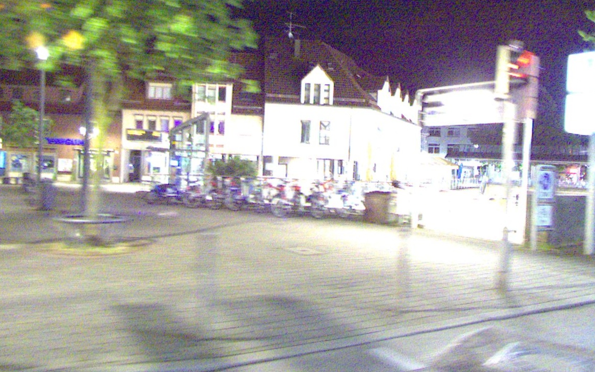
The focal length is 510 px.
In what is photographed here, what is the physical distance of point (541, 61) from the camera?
728 centimetres

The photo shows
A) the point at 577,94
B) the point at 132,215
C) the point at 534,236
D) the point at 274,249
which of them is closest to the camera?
the point at 274,249

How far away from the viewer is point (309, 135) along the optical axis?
45.1m

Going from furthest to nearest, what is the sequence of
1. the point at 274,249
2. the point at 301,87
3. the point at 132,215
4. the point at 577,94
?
the point at 301,87 > the point at 132,215 > the point at 577,94 > the point at 274,249

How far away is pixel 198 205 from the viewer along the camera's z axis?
17146 mm

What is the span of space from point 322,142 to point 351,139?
8.82 ft

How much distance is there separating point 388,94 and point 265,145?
14.6 meters

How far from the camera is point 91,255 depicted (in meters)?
7.48

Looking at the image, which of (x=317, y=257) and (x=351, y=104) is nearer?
(x=317, y=257)

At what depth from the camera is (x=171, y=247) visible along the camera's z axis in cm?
844

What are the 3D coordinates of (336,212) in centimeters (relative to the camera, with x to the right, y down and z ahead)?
(117, 79, 1579)

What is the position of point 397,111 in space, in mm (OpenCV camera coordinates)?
(10327, -7460, 53734)

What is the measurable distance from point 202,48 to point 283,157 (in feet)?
129

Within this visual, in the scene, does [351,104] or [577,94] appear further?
[351,104]

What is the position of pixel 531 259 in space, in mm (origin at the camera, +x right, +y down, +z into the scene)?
(4030, 1206, 9110)

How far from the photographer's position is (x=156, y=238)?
9.33m

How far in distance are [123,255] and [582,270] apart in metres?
7.08

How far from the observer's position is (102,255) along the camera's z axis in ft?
24.7

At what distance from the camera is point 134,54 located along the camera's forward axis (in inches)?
365

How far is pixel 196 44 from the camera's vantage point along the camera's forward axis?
842 centimetres

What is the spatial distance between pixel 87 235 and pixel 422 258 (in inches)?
224

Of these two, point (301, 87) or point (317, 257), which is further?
point (301, 87)

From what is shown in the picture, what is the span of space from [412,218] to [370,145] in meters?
33.5
